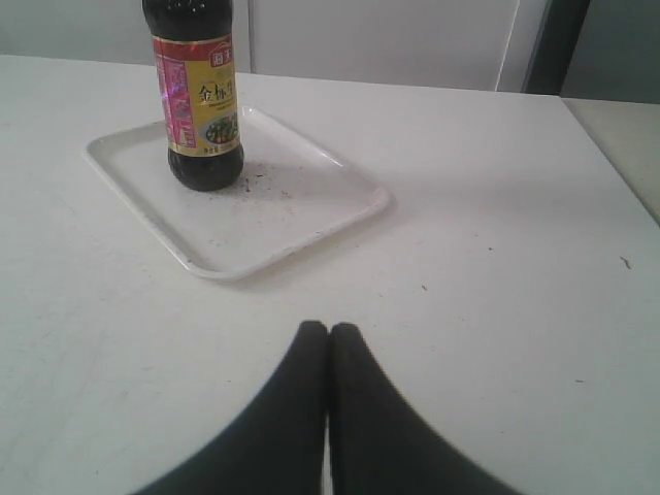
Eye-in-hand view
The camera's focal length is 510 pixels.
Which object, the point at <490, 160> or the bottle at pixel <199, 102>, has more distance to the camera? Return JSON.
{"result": "point at <490, 160>"}
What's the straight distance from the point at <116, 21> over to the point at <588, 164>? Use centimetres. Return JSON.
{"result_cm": 90.7}
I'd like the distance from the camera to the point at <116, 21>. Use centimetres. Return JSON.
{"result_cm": 101.4}
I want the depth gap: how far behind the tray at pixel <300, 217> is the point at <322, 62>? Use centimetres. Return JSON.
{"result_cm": 63.8}
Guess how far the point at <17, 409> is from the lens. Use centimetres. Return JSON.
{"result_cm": 27.5}
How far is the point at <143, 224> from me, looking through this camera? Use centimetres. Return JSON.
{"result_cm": 41.3}
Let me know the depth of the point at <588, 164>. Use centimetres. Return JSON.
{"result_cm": 53.4}
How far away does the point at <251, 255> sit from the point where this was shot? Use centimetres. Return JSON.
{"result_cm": 38.6}
